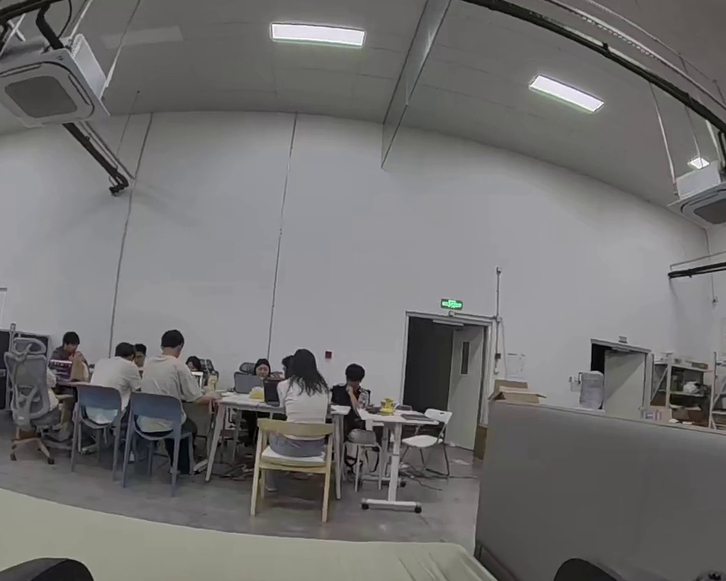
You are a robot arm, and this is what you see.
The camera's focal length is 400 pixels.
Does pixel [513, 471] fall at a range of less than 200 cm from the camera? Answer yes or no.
yes
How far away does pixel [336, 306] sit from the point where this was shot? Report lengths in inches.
About 241.1 in from the camera.
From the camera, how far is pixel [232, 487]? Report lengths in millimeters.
Approximately 3035 mm.
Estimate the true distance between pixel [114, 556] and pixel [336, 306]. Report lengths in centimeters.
About 539.1 cm.
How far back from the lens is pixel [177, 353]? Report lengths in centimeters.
Depth: 310.4 cm.
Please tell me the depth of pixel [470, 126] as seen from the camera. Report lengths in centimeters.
The depth is 678.5 cm.
